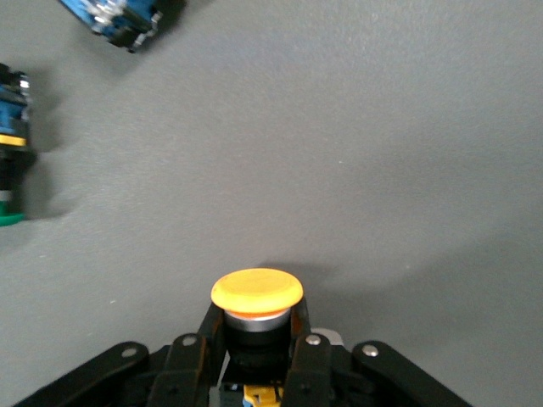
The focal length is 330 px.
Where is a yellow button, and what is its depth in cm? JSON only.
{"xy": [251, 292], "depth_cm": 13.6}
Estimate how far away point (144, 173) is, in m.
0.167
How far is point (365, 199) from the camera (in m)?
0.161
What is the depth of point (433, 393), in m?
0.090
